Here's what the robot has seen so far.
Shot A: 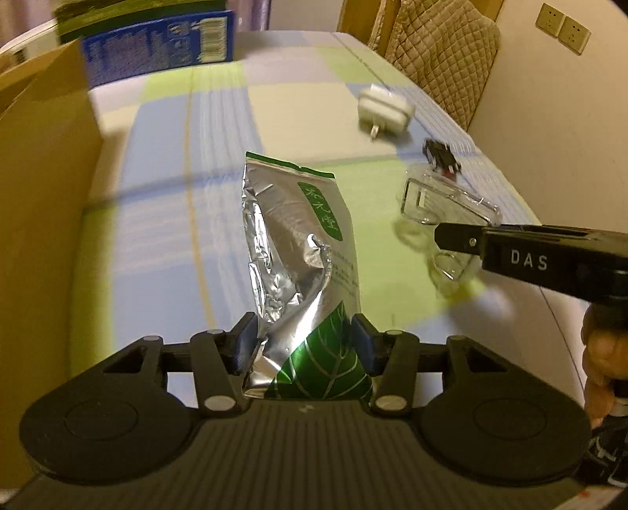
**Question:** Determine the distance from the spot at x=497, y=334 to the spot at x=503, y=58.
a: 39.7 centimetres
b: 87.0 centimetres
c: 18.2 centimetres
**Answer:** b

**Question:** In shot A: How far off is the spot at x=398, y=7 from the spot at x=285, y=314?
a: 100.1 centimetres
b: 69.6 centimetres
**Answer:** b

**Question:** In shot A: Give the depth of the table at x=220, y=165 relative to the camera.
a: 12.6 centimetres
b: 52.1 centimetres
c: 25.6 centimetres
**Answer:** c

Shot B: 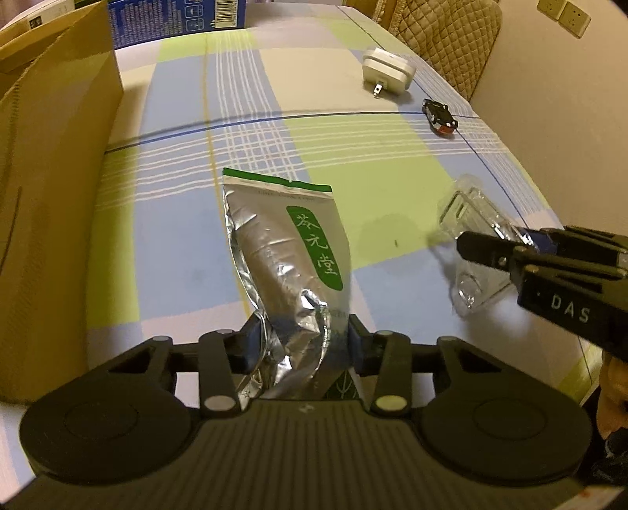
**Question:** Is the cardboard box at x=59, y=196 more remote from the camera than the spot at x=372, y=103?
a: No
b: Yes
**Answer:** a

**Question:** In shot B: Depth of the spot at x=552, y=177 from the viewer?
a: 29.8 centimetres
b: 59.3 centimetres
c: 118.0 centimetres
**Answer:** b

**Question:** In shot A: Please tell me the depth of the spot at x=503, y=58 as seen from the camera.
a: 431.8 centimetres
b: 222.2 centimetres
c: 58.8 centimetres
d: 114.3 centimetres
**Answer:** c

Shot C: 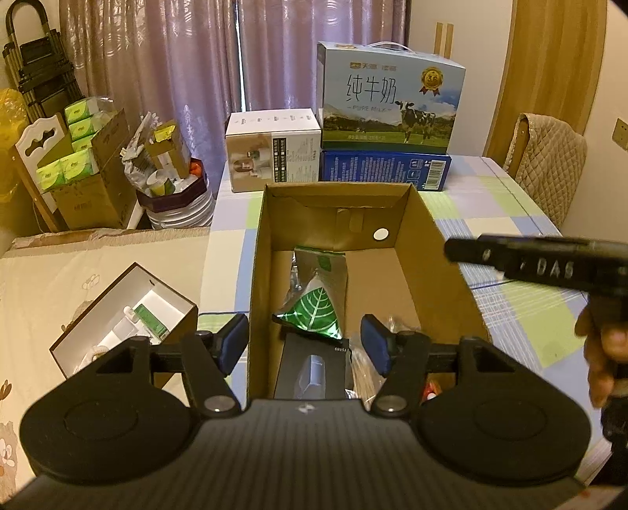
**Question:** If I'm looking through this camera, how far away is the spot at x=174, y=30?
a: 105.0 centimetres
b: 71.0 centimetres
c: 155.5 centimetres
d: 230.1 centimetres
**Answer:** a

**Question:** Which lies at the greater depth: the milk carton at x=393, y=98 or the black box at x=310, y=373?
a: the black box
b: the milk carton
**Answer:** b

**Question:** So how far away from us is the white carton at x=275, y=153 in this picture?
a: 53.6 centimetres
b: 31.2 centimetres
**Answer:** a

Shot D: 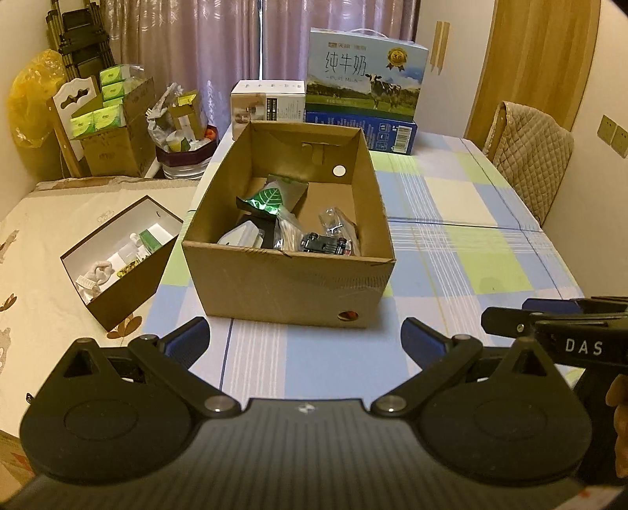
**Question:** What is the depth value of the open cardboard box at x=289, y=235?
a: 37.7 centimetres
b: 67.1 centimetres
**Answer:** a

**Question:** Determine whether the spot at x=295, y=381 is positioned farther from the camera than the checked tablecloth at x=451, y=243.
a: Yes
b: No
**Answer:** b

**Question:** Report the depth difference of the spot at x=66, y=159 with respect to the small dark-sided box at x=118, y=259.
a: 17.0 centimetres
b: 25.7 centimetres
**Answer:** b

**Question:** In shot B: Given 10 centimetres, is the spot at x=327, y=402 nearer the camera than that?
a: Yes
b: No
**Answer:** a

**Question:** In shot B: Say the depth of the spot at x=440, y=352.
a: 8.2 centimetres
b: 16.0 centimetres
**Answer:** a

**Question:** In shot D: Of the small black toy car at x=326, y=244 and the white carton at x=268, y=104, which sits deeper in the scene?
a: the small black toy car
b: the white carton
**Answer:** b

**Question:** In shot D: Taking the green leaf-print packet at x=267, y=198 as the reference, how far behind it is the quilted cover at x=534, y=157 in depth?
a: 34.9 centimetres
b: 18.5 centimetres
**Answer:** a

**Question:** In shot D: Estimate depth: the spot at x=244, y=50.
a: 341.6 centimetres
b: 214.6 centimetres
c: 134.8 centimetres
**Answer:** c

